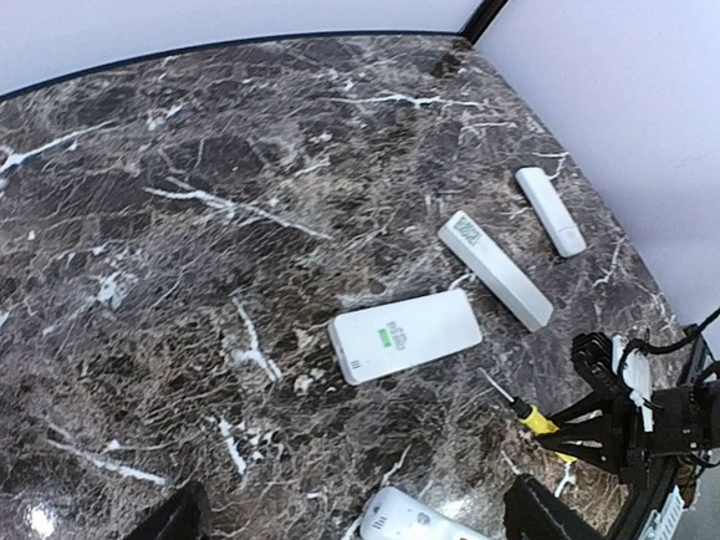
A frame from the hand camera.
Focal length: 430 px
estimated depth of the spot at (300, 250) = 14.1 inches.
the spot at (438, 526) / the spot at (623, 520) distance = 11.1 inches.
viewer distance to the spot at (643, 442) = 10.5 inches.
the spot at (72, 488) camera range = 8.1 inches.
the spot at (377, 57) depth (from camera) = 21.7 inches.
lens-to-spot at (623, 520) distance = 14.5 inches.
